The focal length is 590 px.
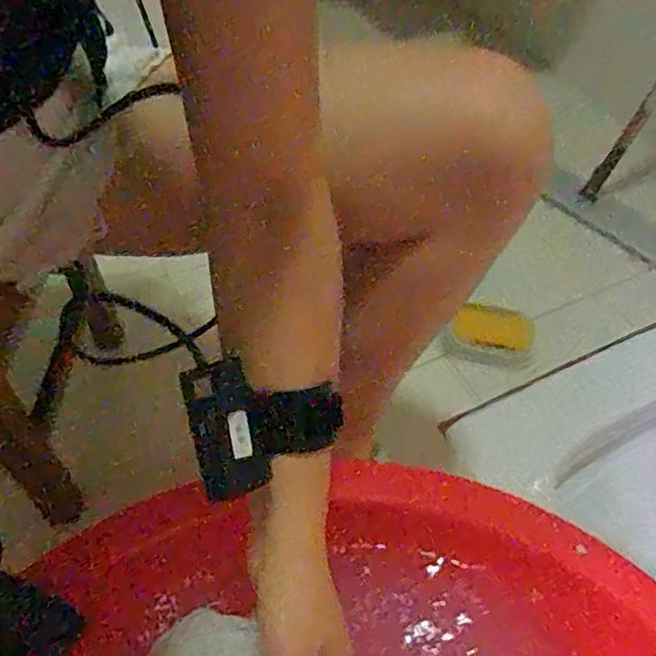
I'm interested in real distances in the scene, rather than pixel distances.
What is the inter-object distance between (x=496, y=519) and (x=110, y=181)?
0.432 meters

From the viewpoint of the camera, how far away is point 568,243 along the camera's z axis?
44.37 inches

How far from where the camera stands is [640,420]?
116.1cm

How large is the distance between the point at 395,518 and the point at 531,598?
131mm

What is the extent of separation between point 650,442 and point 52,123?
45.52 inches

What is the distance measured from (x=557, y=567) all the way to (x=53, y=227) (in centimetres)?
49.2

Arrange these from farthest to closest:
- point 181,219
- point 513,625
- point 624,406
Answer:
point 624,406 > point 513,625 > point 181,219

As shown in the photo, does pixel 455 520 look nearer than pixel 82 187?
No

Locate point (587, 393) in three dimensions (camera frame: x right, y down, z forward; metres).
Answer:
(0.548, 0.137, 1.238)

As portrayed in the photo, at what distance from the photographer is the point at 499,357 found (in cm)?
87.2

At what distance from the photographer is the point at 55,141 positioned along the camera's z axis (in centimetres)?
40.4

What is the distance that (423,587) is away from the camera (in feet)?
1.710

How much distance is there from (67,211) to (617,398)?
1.119 metres

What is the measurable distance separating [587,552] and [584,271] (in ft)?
2.337

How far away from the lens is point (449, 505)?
1.778ft

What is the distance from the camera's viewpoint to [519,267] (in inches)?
46.16

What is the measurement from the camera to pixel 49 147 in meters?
0.404

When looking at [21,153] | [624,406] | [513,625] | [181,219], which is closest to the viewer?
[21,153]

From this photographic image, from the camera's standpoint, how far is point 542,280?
114.7cm

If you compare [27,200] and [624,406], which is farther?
[624,406]

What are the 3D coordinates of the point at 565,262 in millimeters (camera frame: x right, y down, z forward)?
(455, -125, 1124)

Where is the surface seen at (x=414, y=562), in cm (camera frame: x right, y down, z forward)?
(7.8, 21.2, 53.1)
